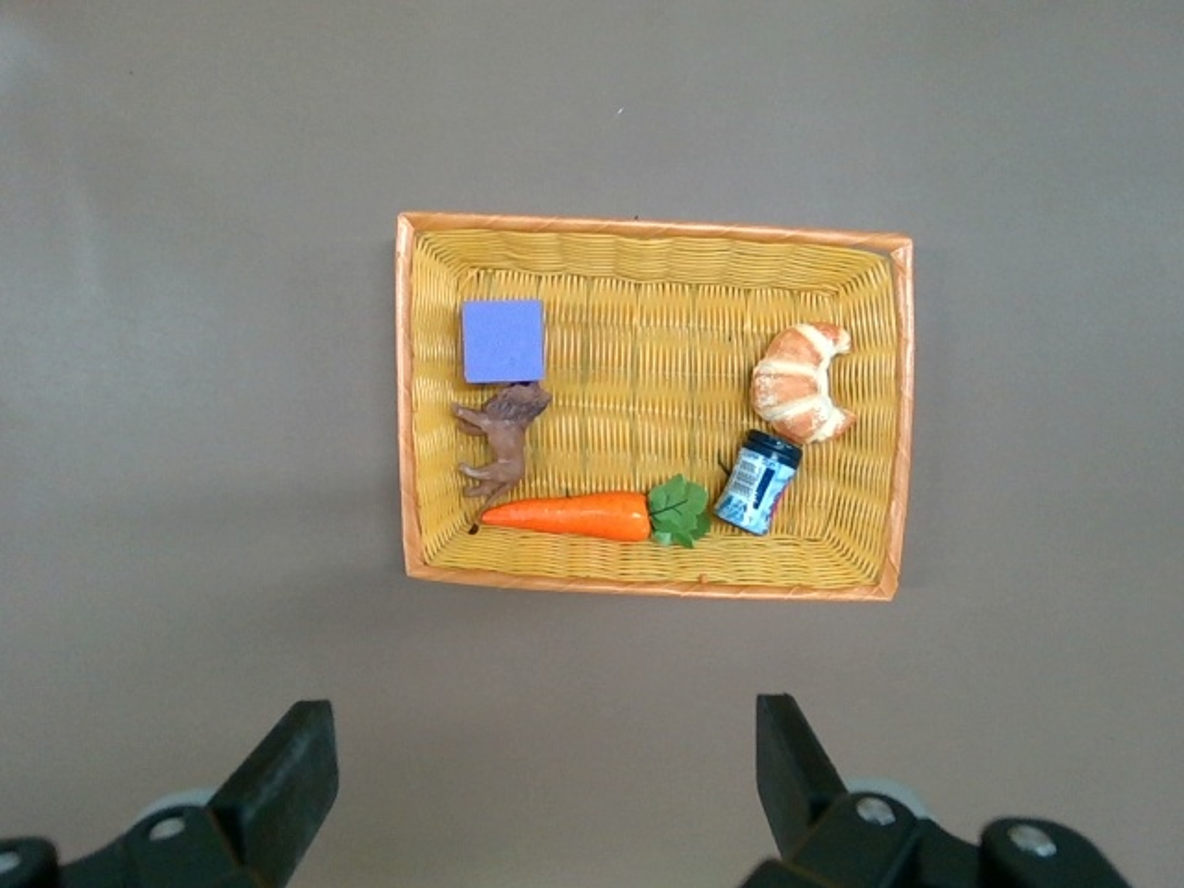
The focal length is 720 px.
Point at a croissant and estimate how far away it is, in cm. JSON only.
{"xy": [790, 387], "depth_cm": 56.2}
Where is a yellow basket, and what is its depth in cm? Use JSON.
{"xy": [663, 315], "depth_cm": 59.8}
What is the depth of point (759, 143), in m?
0.590
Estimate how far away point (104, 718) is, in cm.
63.4
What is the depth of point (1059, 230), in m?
0.597
